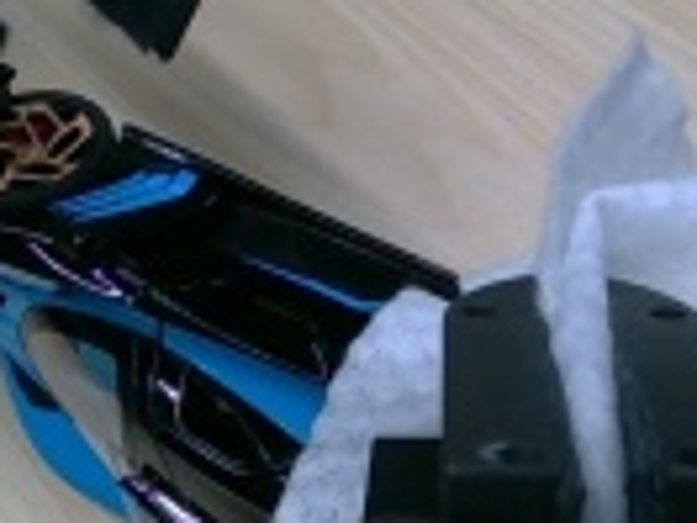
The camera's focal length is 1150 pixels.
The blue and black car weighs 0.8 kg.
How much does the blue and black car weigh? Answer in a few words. 0.8 kg
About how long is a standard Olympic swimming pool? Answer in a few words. 50 metres
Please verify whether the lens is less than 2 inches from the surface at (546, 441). No
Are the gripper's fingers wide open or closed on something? Closed on something
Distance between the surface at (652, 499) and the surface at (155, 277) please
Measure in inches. 3.1 inches
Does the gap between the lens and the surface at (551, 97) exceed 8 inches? Yes
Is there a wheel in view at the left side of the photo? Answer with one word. Yes
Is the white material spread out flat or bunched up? Bunched up
